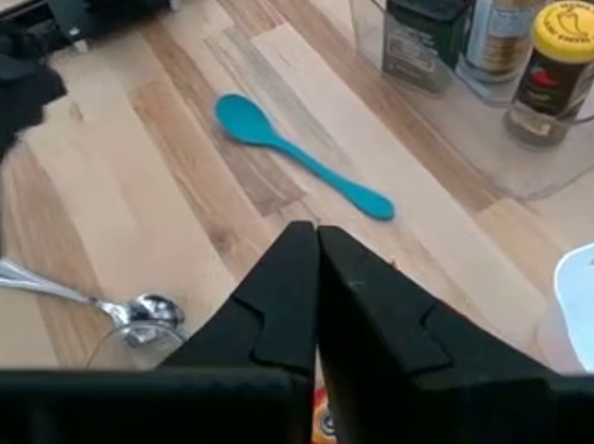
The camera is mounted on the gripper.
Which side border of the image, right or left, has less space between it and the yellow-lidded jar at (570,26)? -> right
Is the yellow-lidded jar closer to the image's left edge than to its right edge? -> no
